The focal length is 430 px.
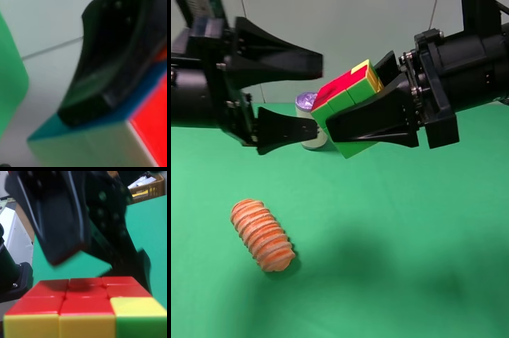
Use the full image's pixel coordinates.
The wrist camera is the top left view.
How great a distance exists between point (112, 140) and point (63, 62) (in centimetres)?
60.9

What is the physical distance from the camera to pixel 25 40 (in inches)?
28.03

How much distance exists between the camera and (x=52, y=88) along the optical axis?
758mm

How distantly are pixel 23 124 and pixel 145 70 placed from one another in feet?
2.151

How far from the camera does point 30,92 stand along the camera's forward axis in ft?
2.501

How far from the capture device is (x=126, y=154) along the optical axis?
129mm

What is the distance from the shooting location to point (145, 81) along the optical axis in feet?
0.460

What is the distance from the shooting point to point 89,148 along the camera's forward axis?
138 millimetres

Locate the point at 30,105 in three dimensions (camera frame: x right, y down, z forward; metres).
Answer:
(-0.094, 0.039, 0.775)

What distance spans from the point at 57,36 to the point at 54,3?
2.28 inches

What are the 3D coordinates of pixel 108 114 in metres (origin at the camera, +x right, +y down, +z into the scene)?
(0.008, 0.010, 0.134)

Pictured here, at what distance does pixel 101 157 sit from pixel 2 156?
0.557 m

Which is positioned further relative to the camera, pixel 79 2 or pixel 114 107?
pixel 79 2

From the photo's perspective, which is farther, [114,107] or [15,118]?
[15,118]

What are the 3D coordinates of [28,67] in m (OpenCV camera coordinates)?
(-0.094, -0.027, 0.742)

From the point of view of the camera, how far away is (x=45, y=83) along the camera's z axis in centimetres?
75.5

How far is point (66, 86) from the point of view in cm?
75.7

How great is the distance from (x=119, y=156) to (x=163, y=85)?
2.6cm

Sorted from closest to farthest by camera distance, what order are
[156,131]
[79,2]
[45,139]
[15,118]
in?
[156,131], [45,139], [79,2], [15,118]

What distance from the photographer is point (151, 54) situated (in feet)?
0.481

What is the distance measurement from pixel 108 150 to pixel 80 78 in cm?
3.7

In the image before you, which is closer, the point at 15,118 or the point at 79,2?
the point at 79,2

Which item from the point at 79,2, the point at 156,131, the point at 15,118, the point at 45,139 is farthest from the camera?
the point at 15,118
